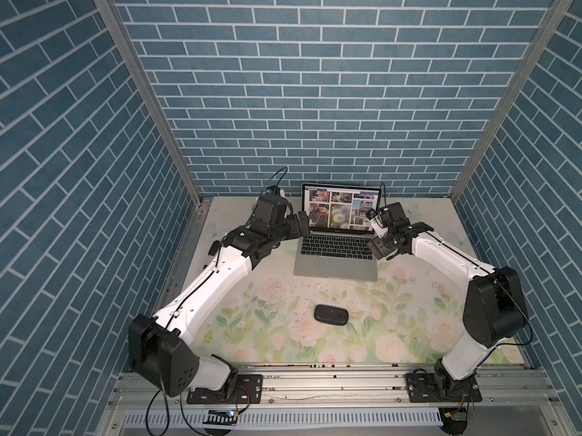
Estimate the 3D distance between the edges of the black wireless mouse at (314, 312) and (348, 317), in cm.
11.2
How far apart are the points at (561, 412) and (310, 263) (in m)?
0.829
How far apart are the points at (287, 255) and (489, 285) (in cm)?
70.1
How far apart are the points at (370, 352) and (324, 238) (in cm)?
44.4
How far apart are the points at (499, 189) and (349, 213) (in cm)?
54.5
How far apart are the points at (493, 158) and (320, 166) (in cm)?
65.5
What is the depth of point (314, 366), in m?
0.818
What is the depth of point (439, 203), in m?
1.238
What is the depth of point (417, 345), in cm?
83.3
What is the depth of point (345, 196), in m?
1.019
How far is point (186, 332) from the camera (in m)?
0.418
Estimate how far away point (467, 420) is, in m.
0.712
